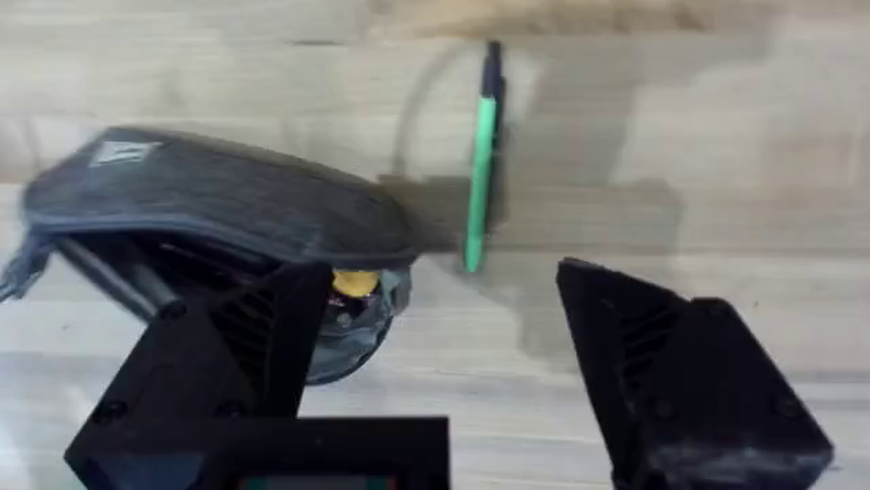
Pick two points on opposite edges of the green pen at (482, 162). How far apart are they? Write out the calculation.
Physical span ≈ 14.3 cm
Edge pixels: (471, 271), (496, 43)
Span in the image = √((496 − 471)² + (271 − 43)²) = 229 px
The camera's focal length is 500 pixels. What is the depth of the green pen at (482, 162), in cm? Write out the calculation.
Distance from the camera = focal length × physical span ÷ span in the image = 500 × 14.3 ÷ 229 = 31.2 cm
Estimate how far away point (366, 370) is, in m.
0.370
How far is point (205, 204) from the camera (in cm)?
25.2
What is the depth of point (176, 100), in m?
0.332
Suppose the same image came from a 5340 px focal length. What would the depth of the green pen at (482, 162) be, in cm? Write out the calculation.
Distance from the camera = focal length × physical span ÷ span in the image = 5340 × 14.3 ÷ 229 = 333.5 cm
